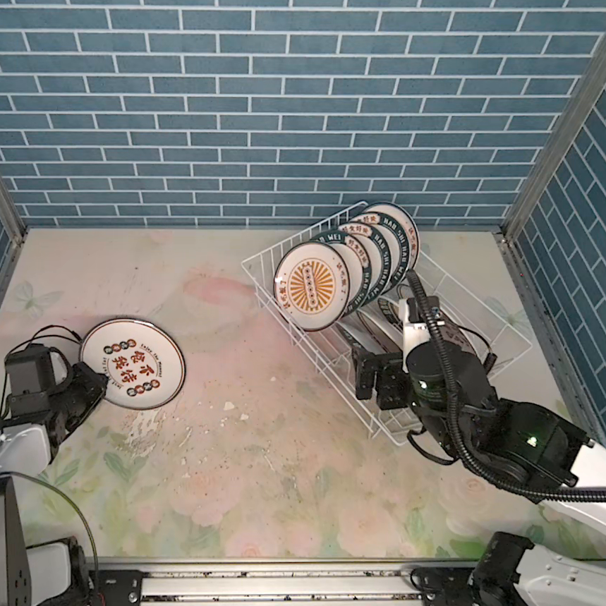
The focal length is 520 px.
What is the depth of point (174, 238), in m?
1.23
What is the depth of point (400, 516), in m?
0.83
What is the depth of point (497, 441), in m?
0.51
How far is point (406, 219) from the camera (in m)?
1.04
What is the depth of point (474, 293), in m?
0.98
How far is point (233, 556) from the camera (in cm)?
79.3
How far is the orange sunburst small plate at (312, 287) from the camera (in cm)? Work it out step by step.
Edge pixels: (312, 243), (312, 331)
True size ≈ 17.8 cm
Size in pixels = 331 − 243 = 88 px
Depth = focal length × true size / size in pixels = 520 × 17.8 / 88 = 105.2 cm
